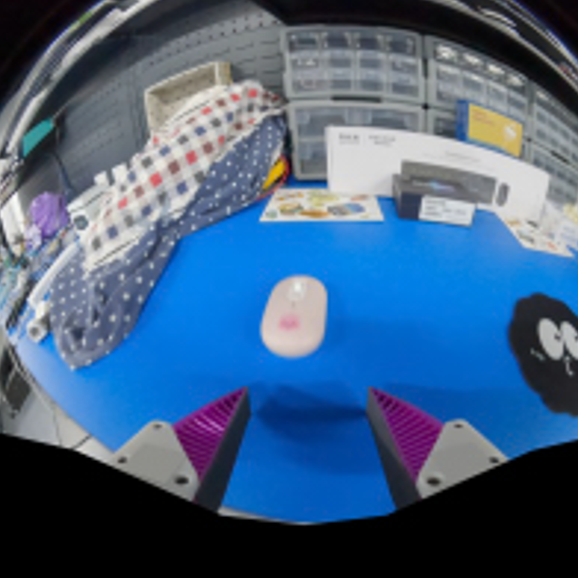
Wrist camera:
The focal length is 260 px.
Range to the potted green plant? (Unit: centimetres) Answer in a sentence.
I can't answer that: there isn't a potted green plant in the photo.
Give a pixel on a pale pink-white mouse, and its distance along the optical axis in centimetres.
(293, 311), 23.6 centimetres
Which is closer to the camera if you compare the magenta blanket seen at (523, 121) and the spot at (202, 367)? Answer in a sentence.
I can't tell, because I don't see any magenta blanket.
Any checked cloth in view?
yes
Give me the range from the camera to the spot at (440, 293). (Unit: centimetres) Tell me briefly.
26.9 centimetres or so.
Compare the spot at (187, 408) with the spot at (148, 225): which one is closer to the camera? Answer in a sentence.
The spot at (187, 408) is closer to the camera.
